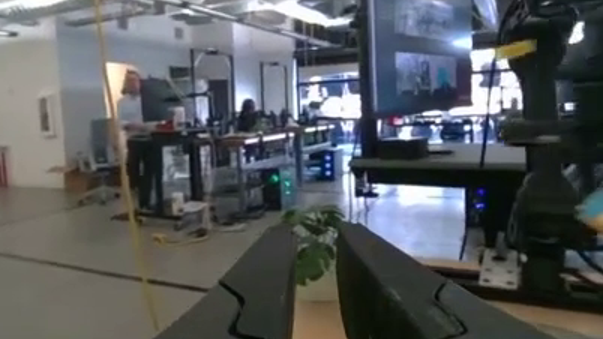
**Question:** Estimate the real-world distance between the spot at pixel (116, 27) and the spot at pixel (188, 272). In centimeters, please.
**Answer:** About 351.1 centimeters.

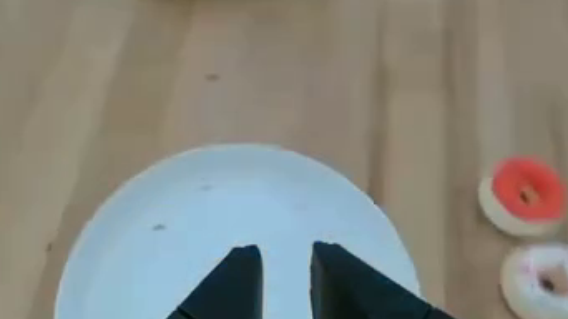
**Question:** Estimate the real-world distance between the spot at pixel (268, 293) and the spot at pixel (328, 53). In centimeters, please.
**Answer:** About 18.6 centimeters.

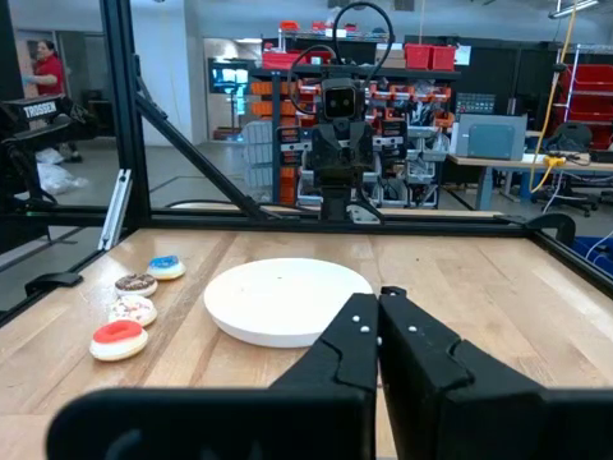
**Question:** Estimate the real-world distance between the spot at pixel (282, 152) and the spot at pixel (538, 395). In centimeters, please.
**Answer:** About 266.3 centimeters.

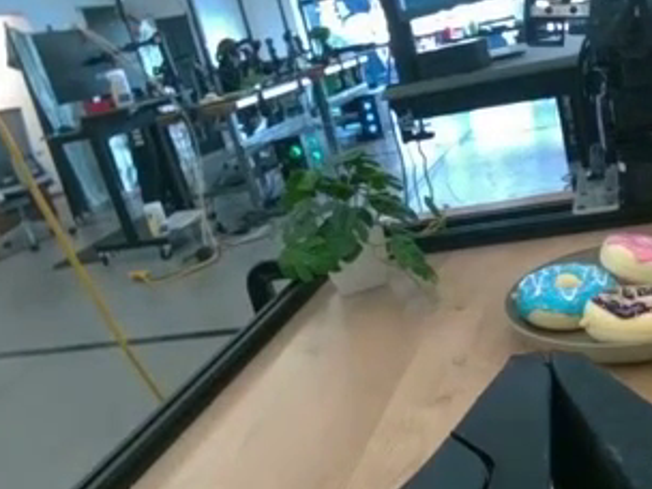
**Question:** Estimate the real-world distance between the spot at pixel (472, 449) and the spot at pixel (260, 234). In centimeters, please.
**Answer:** About 430.8 centimeters.

